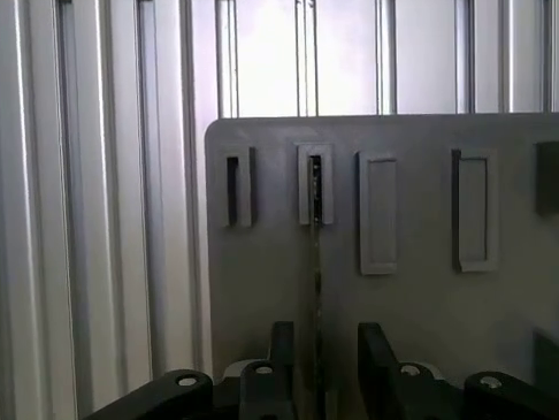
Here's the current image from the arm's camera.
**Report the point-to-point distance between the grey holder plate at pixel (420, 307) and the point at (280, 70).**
0.136 meters.

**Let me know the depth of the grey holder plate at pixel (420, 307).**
0.223 meters.

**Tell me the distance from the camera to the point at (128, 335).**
0.233 meters.

